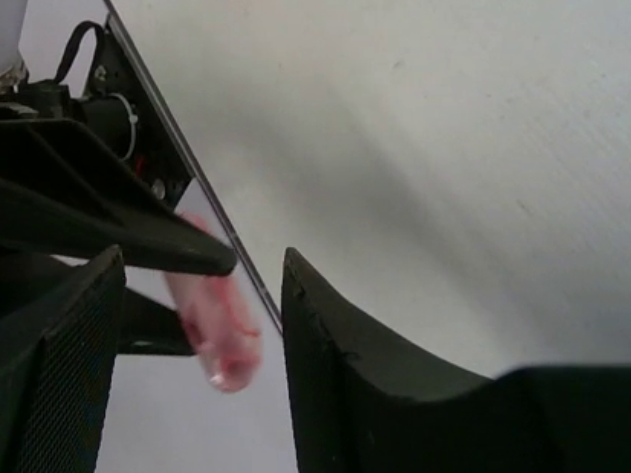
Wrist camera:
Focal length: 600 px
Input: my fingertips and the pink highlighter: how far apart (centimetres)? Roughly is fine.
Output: ~3 centimetres
